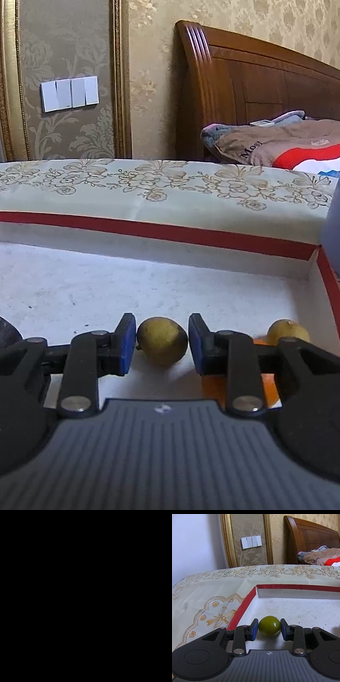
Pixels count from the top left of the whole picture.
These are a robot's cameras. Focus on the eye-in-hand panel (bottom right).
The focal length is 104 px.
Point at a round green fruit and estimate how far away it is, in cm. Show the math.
Pixel: (269, 625)
Opposite edges: (269, 615), (269, 636)
Size in pixels = 636 − 615 = 21 px
Real size ≈ 3.0 cm
Depth = focal length × real size ÷ size in pixels = 104 × 3.0 ÷ 21 = 14.9 cm
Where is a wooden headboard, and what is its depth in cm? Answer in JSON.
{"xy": [311, 537], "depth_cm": 107.8}
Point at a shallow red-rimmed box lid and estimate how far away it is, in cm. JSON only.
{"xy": [242, 606], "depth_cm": 18.7}
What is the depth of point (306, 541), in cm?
103.1
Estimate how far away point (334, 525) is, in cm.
157.9
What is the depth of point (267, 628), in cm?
13.6
